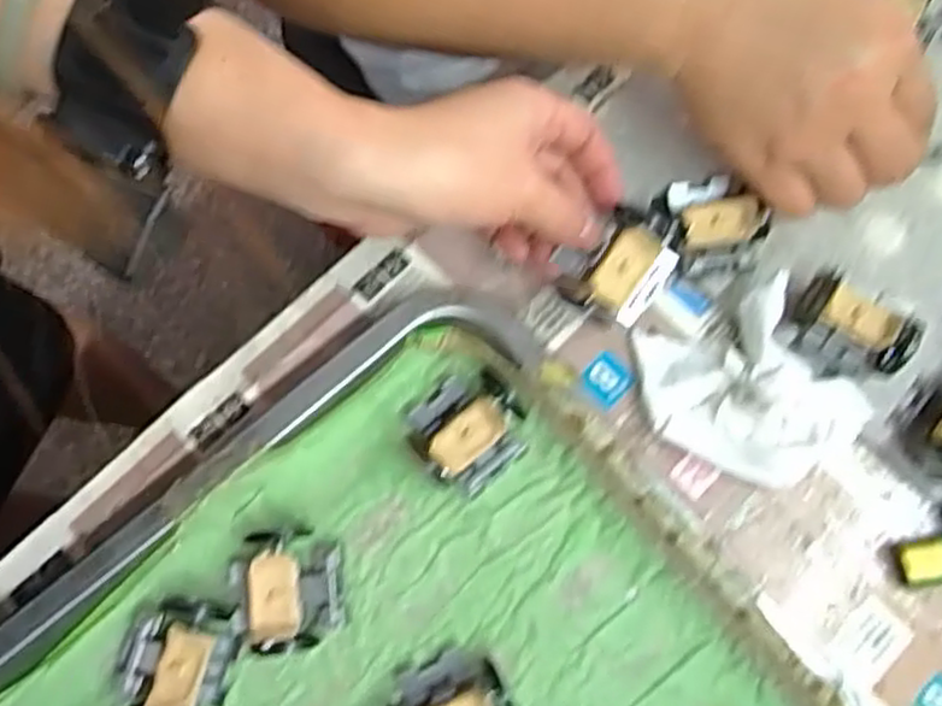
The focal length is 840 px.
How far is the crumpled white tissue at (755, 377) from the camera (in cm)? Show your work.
Endpoints: (737, 288), (839, 452)
True size ≈ 8.3 cm
Apparent size = √((839 − 737)² + (452 − 288)²) = 193 px
Distance = focal length × true size / apparent size = 840 × 8.3 / 193 = 36.1 cm
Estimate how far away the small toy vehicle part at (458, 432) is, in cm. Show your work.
Endpoints: (425, 465), (512, 390)
True size ≈ 4.7 cm
Apparent size = √((512 − 425)² + (465 − 390)²) = 115 px
Distance = focal length × true size / apparent size = 840 × 4.7 / 115 = 34.3 cm
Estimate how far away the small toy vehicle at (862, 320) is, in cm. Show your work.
Endpoints: (789, 289), (910, 360)
True size ≈ 6.1 cm
Apparent size = √((910 − 789)² + (360 − 289)²) = 140 px
Distance = focal length × true size / apparent size = 840 × 6.1 / 140 = 36.6 cm
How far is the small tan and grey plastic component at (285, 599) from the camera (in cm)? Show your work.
Endpoints: (277, 529), (277, 654)
True size ≈ 5.0 cm
Apparent size = 654 − 529 = 125 px
Distance = focal length × true size / apparent size = 840 × 5.0 / 125 = 33.6 cm
